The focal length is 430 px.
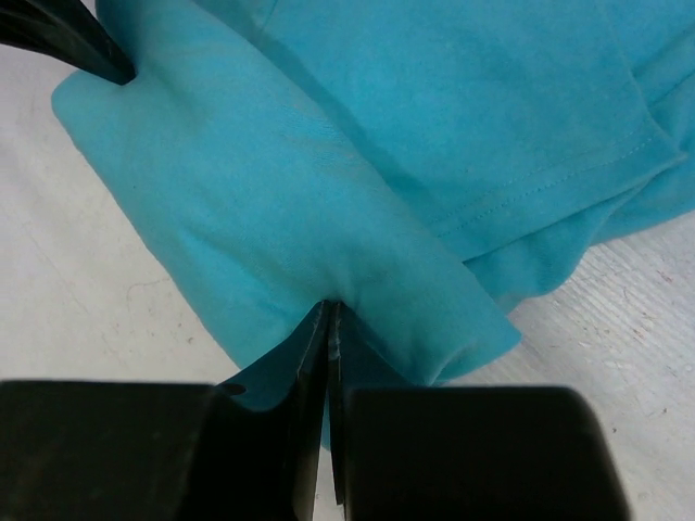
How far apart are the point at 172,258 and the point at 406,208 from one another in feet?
0.290

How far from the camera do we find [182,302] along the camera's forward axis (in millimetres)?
214

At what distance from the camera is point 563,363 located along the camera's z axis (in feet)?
0.518

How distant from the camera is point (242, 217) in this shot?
5.49 inches

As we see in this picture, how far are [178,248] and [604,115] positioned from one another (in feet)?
0.501

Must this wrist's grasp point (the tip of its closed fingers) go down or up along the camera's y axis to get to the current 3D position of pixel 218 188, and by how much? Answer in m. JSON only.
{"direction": "up", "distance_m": 0.043}

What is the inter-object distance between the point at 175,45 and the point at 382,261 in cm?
11.1

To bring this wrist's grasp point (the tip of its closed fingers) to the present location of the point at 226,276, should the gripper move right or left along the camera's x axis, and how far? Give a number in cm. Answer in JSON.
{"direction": "left", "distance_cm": 3.6}

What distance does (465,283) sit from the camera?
128 millimetres

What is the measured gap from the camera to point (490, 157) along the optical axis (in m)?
0.149

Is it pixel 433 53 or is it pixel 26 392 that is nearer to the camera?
pixel 26 392

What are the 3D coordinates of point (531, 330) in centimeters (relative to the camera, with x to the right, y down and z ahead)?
(7.0, 2.4, 16.2)

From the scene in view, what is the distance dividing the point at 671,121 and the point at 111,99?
0.205 m

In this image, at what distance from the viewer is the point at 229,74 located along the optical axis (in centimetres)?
14.5

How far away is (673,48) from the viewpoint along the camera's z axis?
0.446 feet

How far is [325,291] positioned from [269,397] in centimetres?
7.0

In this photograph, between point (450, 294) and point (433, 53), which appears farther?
point (433, 53)

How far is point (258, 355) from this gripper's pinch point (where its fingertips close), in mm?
30

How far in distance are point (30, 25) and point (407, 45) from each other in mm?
137

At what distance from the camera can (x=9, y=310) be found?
0.844 ft

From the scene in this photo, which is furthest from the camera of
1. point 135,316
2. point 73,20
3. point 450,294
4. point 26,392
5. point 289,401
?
point 135,316

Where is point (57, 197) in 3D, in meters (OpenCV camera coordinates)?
(-0.169, -0.041, 0.244)

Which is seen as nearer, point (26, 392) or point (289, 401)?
point (26, 392)

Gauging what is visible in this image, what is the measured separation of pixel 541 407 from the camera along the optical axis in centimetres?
3.3

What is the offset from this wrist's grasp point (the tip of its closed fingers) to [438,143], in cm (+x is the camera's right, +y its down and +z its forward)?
(3.9, -6.2, 0.6)

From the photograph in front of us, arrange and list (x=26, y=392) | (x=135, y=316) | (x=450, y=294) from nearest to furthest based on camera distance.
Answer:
(x=26, y=392) → (x=450, y=294) → (x=135, y=316)

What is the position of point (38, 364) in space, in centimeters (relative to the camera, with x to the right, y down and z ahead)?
(-18.3, 5.8, 24.9)
